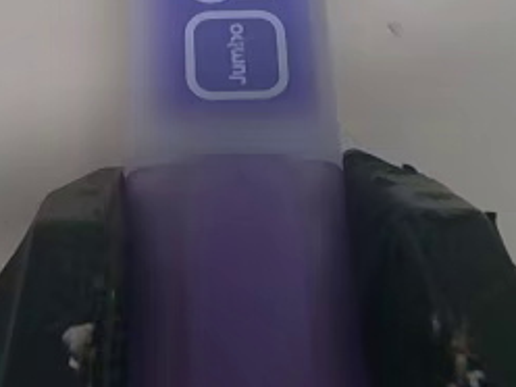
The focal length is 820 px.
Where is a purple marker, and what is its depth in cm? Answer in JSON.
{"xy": [246, 371], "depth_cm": 8.3}
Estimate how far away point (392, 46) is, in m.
0.115
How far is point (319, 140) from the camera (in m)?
0.097
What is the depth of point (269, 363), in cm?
8.3
